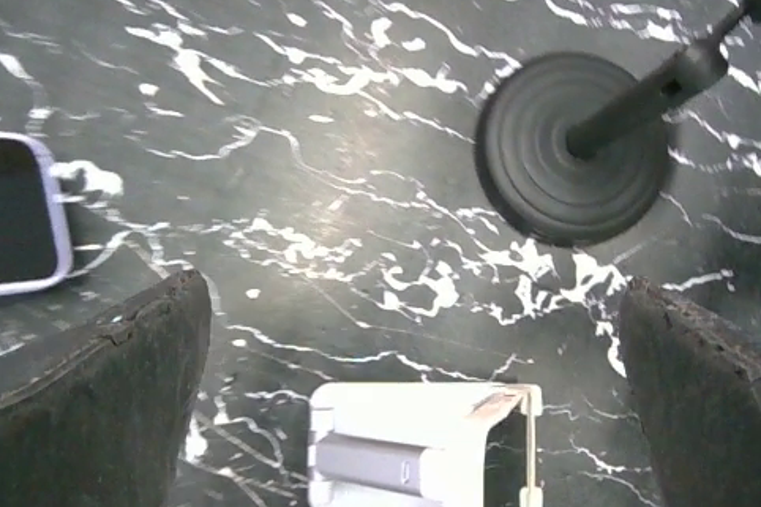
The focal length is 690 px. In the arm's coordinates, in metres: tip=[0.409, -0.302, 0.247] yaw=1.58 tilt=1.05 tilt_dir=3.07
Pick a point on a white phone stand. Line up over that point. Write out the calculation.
White phone stand: pixel (395, 457)
Spot straight below the gripper: (362, 309)
Error right in the picture ≈ 0.013 m
Error up in the picture ≈ -0.067 m
Picture right, in the arm's axes = (cos(yaw), sin(yaw)) = (cos(1.58), sin(1.58)) = (-0.009, 1.000)
Picture up, in the arm's axes = (-sin(yaw), cos(yaw)) = (-1.000, -0.009)
Move = error right · picture right + error up · picture up = 0.013 · (-0.009, 1.000) + (-0.067) · (-1.000, -0.009) = (0.067, 0.014) m
Goal = tip + move = (0.409, -0.302) + (0.067, 0.014) = (0.476, -0.288) m
Distance to move = √(0.067² + 0.014²) = 0.068 m
Lined up already (within 0.02 m)? 0.068 ≥ 0.02, so no
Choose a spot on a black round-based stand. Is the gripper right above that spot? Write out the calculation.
Black round-based stand: pixel (572, 201)
Spot straight below the gripper: (362, 309)
Error right in the picture ≈ 0.114 m
Error up in the picture ≈ 0.060 m
Picture right, in the arm's axes = (cos(yaw), sin(yaw)) = (cos(1.58), sin(1.58)) = (-0.009, 1.000)
Picture up, in the arm's axes = (-sin(yaw), cos(yaw)) = (-1.000, -0.009)
Move = error right · picture right + error up · picture up = 0.114 · (-0.009, 1.000) + 0.060 · (-1.000, -0.009) = (-0.061, 0.113) m
Goal = tip + move = (0.409, -0.302) + (-0.061, 0.113) = (0.348, -0.189) m
Distance to move = √((-0.061)² + 0.113²) = 0.128 m
Lined up (within 0.02 m)? 0.128 ≥ 0.02, so no
